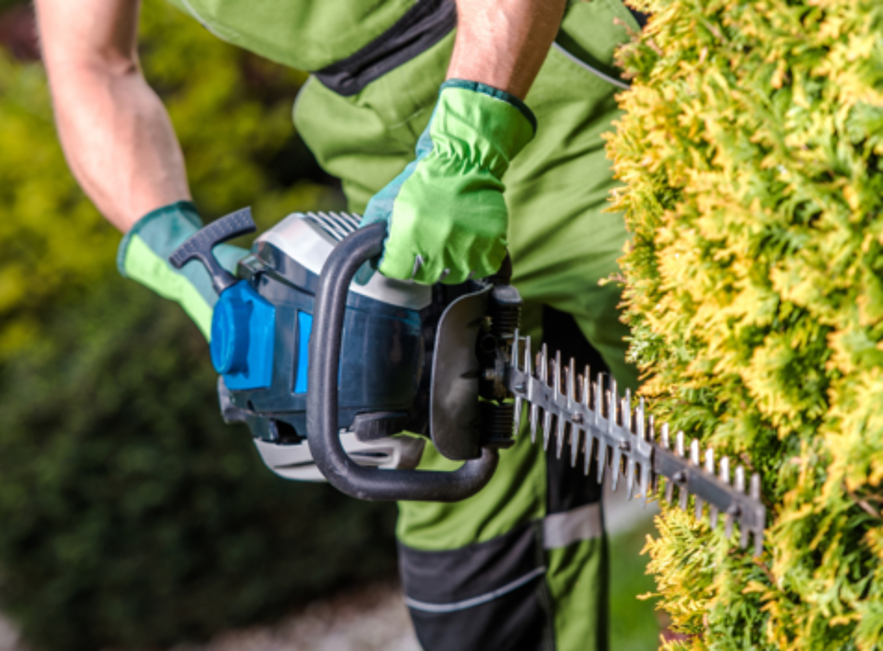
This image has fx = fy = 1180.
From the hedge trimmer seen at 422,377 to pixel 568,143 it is 0.39 meters.
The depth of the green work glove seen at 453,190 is 1.19 meters.
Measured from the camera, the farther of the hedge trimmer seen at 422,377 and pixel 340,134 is pixel 340,134.
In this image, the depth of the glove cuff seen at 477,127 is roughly 1.19 meters.
